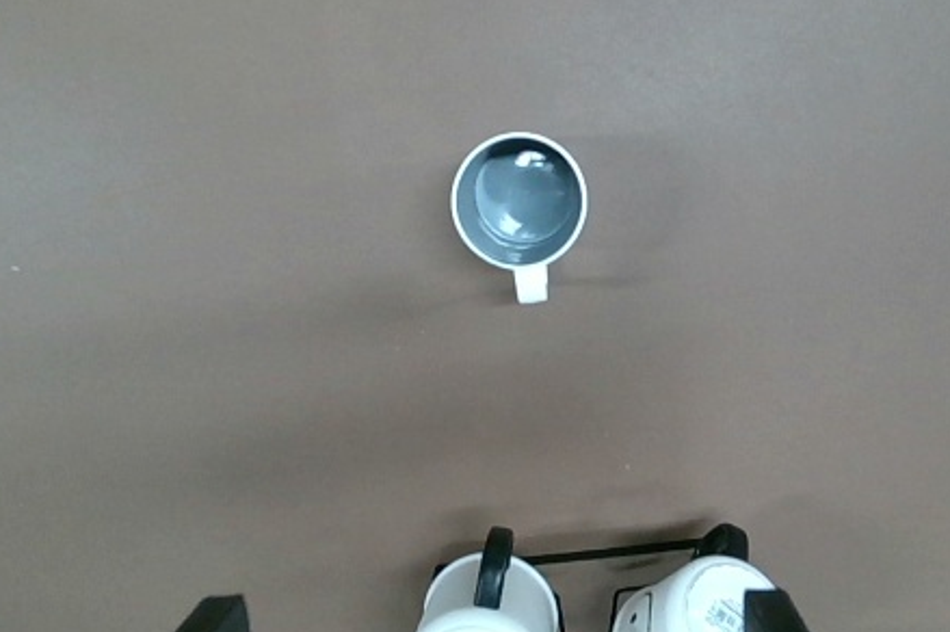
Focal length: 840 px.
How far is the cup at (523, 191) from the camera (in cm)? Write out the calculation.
Real size ~ 9.1 cm
Opposite edges: (488, 260), (550, 141)
Size in pixels = sqrt((550 - 488)**2 + (260 - 141)**2) = 134 px
Distance = focal length * real size / size in pixels = 840 * 9.1 / 134 = 57.0 cm
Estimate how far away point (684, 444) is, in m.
0.63
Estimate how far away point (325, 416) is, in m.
0.63
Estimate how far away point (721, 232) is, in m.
0.60
